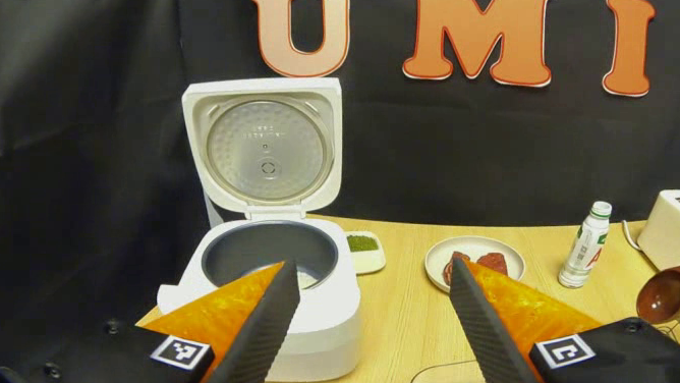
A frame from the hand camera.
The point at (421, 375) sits 38.8 centimeters from the camera.
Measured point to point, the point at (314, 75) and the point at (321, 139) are 43.1 centimeters apart.
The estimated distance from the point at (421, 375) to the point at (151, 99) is 102.1 centimeters.
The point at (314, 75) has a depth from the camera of 82.9 centimeters.
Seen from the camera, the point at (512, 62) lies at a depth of 60.4 centimeters.
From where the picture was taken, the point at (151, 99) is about 84.4 centimeters away.
